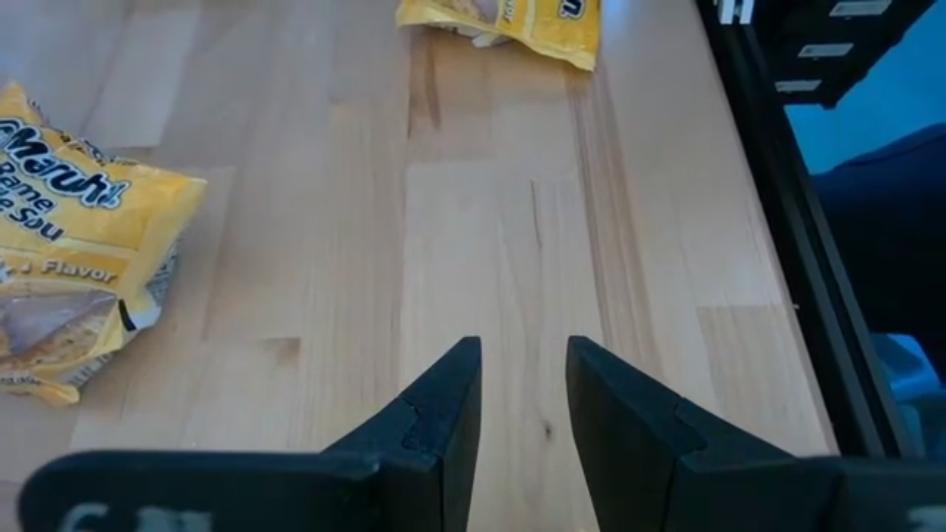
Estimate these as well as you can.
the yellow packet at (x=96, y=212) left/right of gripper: left
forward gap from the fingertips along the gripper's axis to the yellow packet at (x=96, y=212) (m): 0.101
